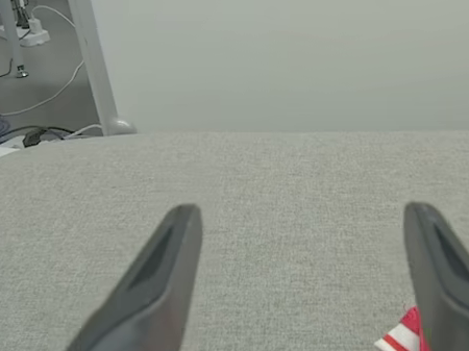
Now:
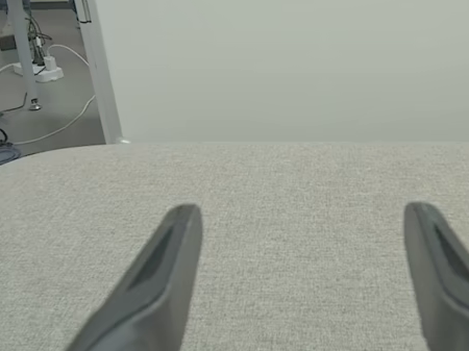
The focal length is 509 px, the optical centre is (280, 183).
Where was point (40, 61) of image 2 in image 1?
[24, 24]
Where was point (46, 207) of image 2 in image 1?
[44, 220]
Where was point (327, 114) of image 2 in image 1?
[336, 92]
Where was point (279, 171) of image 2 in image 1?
[297, 173]
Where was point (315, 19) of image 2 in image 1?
out of view
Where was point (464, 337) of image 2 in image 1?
on the gripper
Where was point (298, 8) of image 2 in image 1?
out of view
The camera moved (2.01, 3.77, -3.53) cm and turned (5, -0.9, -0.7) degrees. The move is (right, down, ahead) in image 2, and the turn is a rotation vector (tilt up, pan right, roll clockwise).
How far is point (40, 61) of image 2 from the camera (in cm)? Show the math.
Same point in image 1: (24, 24)
Lens distortion: small
Corrected for the turn = (24, 24) rotated by (-5, 0.9, 0.7) degrees = (41, 70)
Disparity in y = 70 - 61 = 9 px, too small to triangulate
Estimated depth ≈ 195.1 cm
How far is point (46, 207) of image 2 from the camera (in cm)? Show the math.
Same point in image 1: (44, 220)
Lens distortion: small
Corrected for the turn = (44, 220) rotated by (-5, 0.9, 0.7) degrees = (51, 262)
Disparity in y = 262 - 207 = 55 px
Pixels from centre = 262 - 183 = 79 px
Depth = (focal length × move down - pixels from centre × move ahead) / disparity = (509 × 3.77 - 79 × (-3.53)) / 55 = (1918.93 - (-278.87)) / 55 = 2197.8 / 55 = 40.0 cm
